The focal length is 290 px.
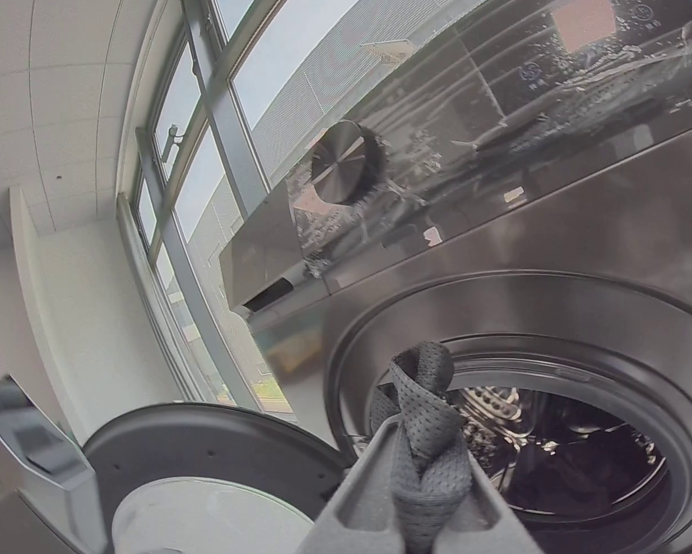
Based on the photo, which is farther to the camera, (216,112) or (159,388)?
(159,388)

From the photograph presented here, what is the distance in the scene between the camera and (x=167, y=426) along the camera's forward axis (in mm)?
291

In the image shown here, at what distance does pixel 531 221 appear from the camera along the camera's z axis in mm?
133

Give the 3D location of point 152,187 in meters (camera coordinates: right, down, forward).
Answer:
(-1.879, -0.814, 2.537)

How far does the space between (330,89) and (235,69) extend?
78.7 cm

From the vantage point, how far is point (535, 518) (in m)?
0.266

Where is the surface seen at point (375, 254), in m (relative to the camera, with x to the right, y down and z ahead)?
(0.021, -0.016, 0.210)

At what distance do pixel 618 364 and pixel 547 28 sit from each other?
0.659ft

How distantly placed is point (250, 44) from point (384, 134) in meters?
1.633

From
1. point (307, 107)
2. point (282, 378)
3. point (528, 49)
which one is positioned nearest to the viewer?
point (528, 49)

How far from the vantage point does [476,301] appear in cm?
17.8

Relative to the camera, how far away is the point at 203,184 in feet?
6.442

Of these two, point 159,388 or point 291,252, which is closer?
point 291,252

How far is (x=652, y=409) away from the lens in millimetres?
111

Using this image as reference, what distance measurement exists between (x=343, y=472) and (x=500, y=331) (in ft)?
0.898

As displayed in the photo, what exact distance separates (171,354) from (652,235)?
12.643ft

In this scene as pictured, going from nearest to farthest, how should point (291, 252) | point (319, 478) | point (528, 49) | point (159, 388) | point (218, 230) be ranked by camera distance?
point (528, 49) → point (291, 252) → point (319, 478) → point (218, 230) → point (159, 388)

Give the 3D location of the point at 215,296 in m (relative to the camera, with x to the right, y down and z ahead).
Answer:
(-1.049, 0.156, 2.302)

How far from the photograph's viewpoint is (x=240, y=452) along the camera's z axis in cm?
30.0

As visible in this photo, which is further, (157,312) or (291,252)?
(157,312)

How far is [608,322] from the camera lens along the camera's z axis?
4.83 inches

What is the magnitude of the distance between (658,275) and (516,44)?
0.477 feet

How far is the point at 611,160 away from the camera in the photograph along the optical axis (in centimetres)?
9.5
